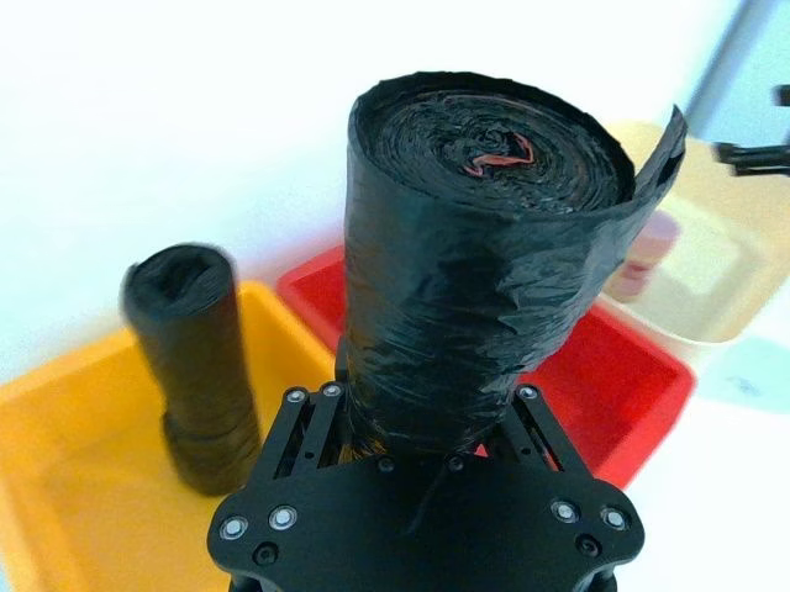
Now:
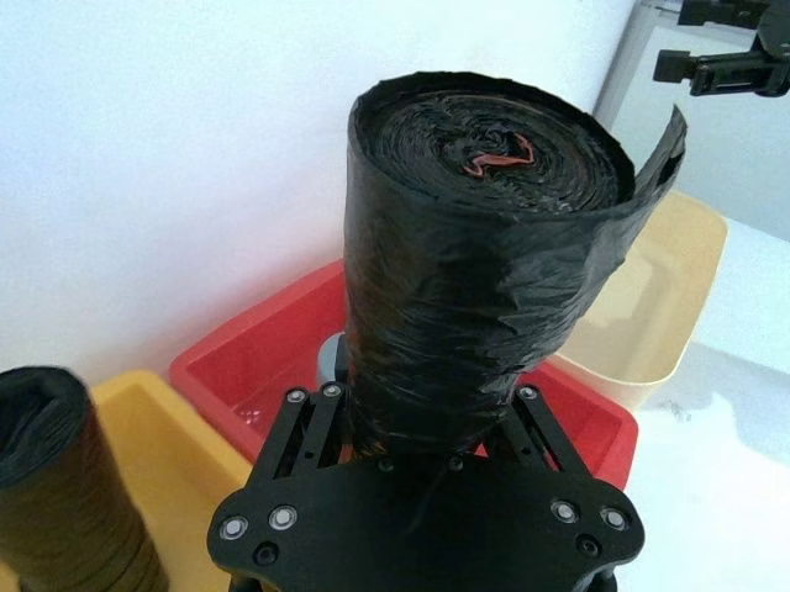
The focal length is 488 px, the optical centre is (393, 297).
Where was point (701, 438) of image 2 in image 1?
[769, 413]
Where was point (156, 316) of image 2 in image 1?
[270, 239]
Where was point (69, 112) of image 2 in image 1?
[225, 58]
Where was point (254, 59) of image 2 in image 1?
[370, 18]
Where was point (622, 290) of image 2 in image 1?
[707, 267]
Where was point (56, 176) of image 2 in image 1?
[210, 110]
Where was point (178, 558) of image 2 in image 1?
hidden
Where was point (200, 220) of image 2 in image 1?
[313, 159]
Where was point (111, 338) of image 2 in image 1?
[235, 252]
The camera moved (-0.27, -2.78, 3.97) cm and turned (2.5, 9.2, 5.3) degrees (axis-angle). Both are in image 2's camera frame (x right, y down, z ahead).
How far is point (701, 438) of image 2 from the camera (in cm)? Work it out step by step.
Same point in image 1: (769, 413)
Lens distortion: small
Corrected for the turn = (769, 413) rotated by (-2.5, -9.2, -5.3) degrees = (669, 394)
Disparity in y = 394 − 438 = -44 px
Pixels from centre = 394 − 297 = 97 px
Depth = (focal length × move down − pixels from centre × move ahead) ÷ disparity = (488 × (-2.78) − 97 × 3.97) ÷ (-44) = (-1356.64 − 385.09) ÷ (-44) = -1741.73 ÷ (-44) = 39.6 cm
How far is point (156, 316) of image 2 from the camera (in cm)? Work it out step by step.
Same point in image 1: (270, 239)
Lens distortion: small
Corrected for the turn = (270, 239) rotated by (-2.5, -9.2, -5.3) degrees = (179, 274)
Disparity in y = 274 − 316 = -42 px
Pixels from centre = 274 − 297 = -23 px
Depth = (focal length × move down − pixels from centre × move ahead) ÷ disparity = (488 × (-2.78) − (-23) × 3.97) ÷ (-42) = (-1356.64 − (-91.31)) ÷ (-42) = -1265.33 ÷ (-42) = 30.1 cm
